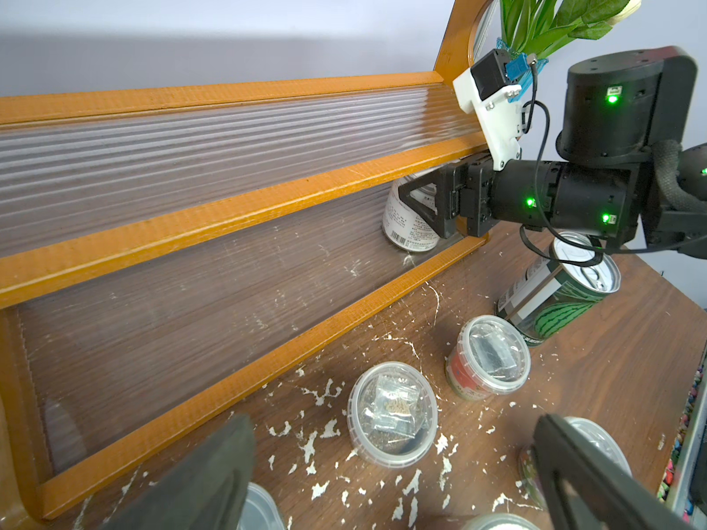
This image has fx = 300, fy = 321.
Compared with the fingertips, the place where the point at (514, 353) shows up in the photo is higher.
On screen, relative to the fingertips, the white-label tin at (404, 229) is higher.
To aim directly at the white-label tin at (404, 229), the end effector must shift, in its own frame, down.
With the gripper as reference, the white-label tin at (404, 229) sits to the right.
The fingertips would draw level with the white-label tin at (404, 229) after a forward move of 0.28 m.
